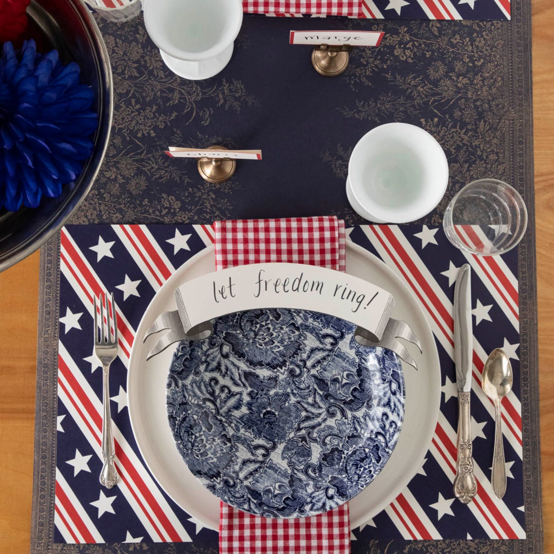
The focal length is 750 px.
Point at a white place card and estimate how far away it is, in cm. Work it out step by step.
Pixel: (284, 295)
Edges: (175, 291), (392, 298)
Apparent size = √((392 - 175)² + (298 - 291)²) = 217 px
Physical size ≈ 19.5 cm
Depth = focal length × physical size / apparent size = 750 × 19.5 / 217 = 67.4 cm
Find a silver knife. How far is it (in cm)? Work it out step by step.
Pixel: (464, 383)
Edges: (464, 265), (465, 503)
Apparent size = √((465 - 464)² + (503 - 265)²) = 238 px
Physical size ≈ 24.0 cm
Depth = focal length × physical size / apparent size = 750 × 24.0 / 238 = 75.6 cm
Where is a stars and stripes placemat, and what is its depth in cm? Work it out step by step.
Pixel: (142, 493)
Edges: (59, 381), (518, 397)
Apparent size = √((518 - 59)² + (397 - 381)²) = 459 px
Physical size ≈ 47.1 cm
Depth = focal length × physical size / apparent size = 750 × 47.1 / 459 = 77.0 cm
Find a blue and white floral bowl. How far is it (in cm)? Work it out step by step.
Pixel: (284, 412)
Edges: (166, 398), (400, 421)
Apparent size = √((400 - 166)² + (421 - 398)²) = 235 px
Physical size ≈ 22.3 cm
Depth = focal length × physical size / apparent size = 750 × 22.3 / 235 = 71.2 cm
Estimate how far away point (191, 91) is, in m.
0.781
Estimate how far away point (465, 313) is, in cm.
76.9
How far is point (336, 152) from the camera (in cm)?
78.4
